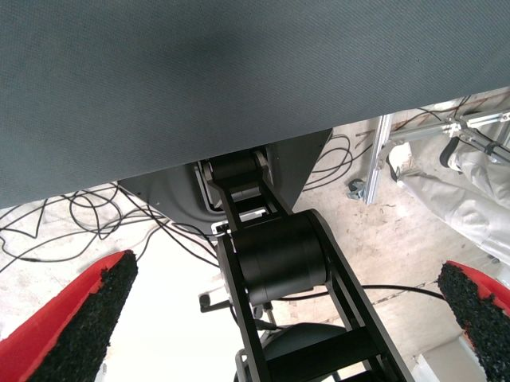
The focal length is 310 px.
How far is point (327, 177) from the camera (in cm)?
132.1
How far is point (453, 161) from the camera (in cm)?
138.2
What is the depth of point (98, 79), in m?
0.129
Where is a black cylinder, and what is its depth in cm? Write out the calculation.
Position in the image: (280, 256)
Opposite edges: (242, 269), (319, 245)
Apparent size = sqrt((319 - 242)^2 + (269 - 245)^2) = 81 px
Real size ≈ 11.8 cm
Distance = focal length * real size / apparent size = 310 * 11.8 / 81 = 45.2 cm
